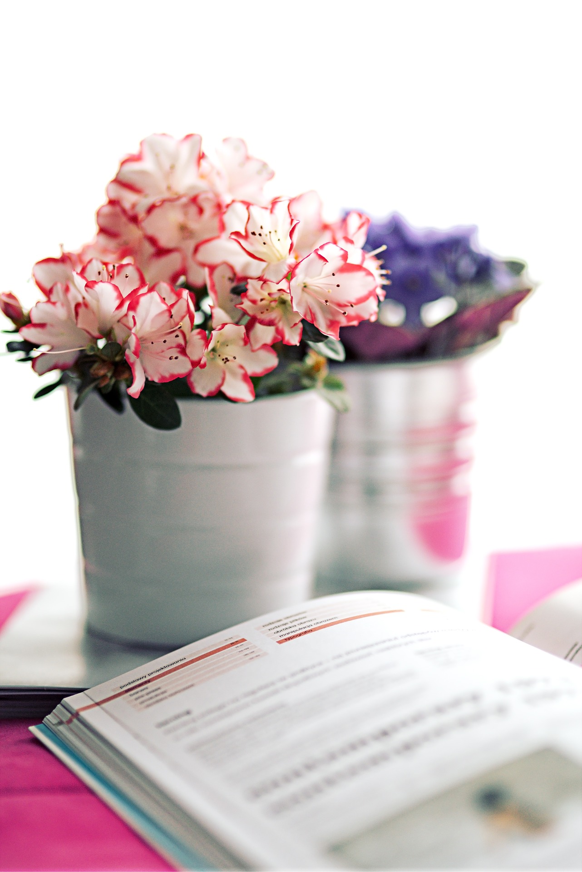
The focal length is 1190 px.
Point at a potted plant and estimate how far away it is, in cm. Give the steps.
Position in the image: (412, 408)
Edge pixels: (376, 586), (454, 228)
Apparent size = sqrt((454 - 376)^2 + (586 - 228)^2) = 366 px
Physical size: about 21.4 cm
Distance = focal length * physical size / apparent size = 1190 * 21.4 / 366 = 69.6 cm
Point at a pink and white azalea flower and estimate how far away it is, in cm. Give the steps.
Position in the image: (153, 342)
Edge pixels: (146, 292), (160, 381)
Apparent size = sqrt((160 - 146)^2 + (381 - 292)^2) = 90 px
Physical size: about 4.0 cm
Distance = focal length * physical size / apparent size = 1190 * 4.0 / 90 = 52.9 cm
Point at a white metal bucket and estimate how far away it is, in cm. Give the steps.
Position in the image: (198, 513)
Edge pixels: (88, 589), (331, 419)
Apparent size = sqrt((331 - 88)^2 + (589 - 419)^2) = 297 px
Physical size: about 15.1 cm
Distance = focal length * physical size / apparent size = 1190 * 15.1 / 297 = 60.5 cm
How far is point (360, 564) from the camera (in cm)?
71.2
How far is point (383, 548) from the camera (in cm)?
70.8
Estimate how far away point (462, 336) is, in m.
0.669
